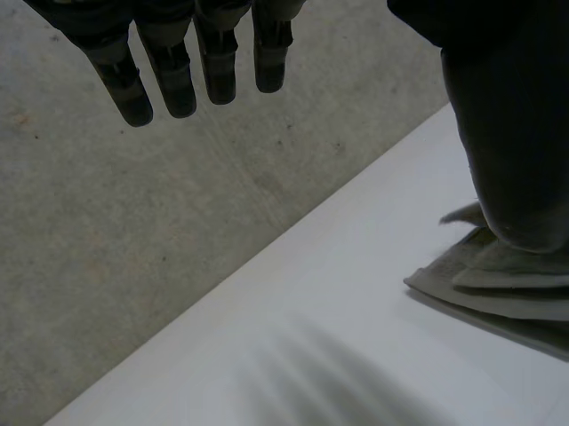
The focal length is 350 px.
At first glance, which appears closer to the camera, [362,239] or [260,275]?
[362,239]

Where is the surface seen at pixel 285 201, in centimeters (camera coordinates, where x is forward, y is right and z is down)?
(70.6, 0.1, -3.0)

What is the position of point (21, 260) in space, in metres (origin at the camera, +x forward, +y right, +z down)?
(0.540, -0.412, 0.070)

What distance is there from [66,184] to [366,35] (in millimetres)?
672

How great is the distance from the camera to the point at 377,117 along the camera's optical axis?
785 mm

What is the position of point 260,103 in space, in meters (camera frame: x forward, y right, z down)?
(0.680, -0.049, -0.220)

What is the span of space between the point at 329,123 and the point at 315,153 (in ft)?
0.237

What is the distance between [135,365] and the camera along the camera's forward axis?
54.6 cm

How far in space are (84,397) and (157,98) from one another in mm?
510

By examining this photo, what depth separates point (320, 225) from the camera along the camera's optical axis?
622 mm

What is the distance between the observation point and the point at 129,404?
0.445 metres

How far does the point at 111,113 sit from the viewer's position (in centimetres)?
58.2

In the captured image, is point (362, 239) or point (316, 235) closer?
point (362, 239)

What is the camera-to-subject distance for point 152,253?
2.009 ft

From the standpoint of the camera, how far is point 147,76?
1.967 feet

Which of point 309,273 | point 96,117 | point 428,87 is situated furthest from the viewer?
point 428,87

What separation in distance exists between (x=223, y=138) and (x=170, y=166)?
0.112m

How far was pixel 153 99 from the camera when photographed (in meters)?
0.606

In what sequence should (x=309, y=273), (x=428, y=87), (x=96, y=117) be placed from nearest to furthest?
(x=309, y=273), (x=96, y=117), (x=428, y=87)

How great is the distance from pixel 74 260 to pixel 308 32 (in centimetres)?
61.6

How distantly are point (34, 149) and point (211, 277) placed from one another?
1.162 feet

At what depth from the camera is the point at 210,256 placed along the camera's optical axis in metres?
0.651

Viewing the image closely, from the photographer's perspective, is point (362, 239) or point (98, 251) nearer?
point (362, 239)
